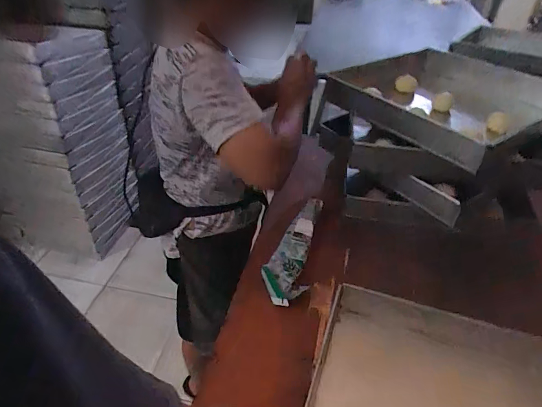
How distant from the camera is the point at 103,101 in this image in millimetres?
1586

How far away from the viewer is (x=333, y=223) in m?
0.892

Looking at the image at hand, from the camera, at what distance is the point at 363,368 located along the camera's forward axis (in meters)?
0.678

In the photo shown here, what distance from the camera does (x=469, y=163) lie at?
67.0cm

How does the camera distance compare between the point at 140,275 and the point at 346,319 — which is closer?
the point at 346,319

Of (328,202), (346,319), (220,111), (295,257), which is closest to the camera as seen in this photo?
(220,111)

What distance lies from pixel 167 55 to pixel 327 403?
0.693 meters

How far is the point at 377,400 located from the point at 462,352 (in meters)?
0.174

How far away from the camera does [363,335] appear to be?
666 millimetres

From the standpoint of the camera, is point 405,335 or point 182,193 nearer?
point 405,335

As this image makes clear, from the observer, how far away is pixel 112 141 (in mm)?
1644

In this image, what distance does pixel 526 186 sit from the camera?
0.743 meters

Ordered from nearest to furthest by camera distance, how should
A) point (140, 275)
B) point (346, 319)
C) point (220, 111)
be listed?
point (220, 111)
point (346, 319)
point (140, 275)

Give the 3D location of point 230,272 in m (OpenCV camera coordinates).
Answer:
(-0.093, 0.158, 0.841)

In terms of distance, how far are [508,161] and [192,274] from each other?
0.726 m

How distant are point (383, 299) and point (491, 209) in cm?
34.3

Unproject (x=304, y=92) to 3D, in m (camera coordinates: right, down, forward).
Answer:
(0.078, -0.259, 0.855)

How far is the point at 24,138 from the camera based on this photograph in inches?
56.58

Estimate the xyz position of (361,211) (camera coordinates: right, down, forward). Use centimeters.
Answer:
(20.8, 1.9, 85.0)

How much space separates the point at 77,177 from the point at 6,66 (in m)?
0.471

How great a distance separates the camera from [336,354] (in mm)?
686

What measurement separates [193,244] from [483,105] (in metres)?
0.833
